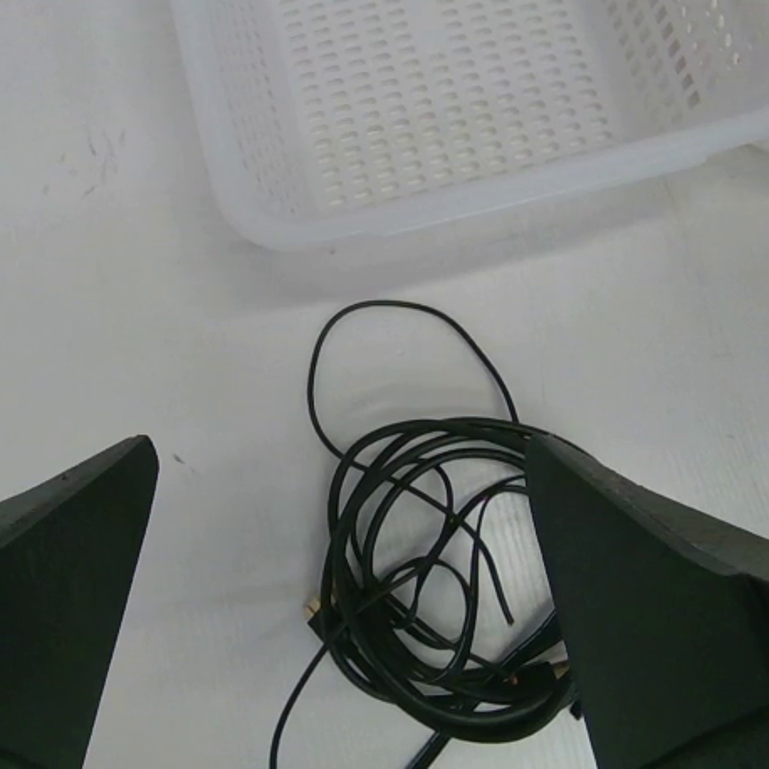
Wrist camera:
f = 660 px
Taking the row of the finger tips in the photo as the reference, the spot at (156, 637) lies below it.
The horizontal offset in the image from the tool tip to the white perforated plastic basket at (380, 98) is 0.022m to the right.
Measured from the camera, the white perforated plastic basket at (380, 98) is 0.395m away.
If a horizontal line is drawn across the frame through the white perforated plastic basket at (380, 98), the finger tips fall below it.
